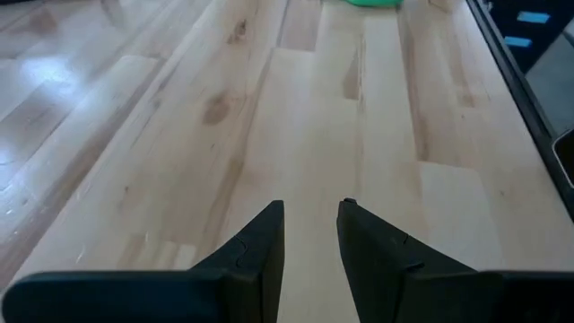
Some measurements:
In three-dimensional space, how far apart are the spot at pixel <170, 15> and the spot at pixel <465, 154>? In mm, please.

318 mm

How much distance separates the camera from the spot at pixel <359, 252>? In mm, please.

83 mm

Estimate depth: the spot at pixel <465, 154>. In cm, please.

21.1 cm

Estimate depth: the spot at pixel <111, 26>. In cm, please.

29.6 cm

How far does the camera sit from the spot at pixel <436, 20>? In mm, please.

332 mm

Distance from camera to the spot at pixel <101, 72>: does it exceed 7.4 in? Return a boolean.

true

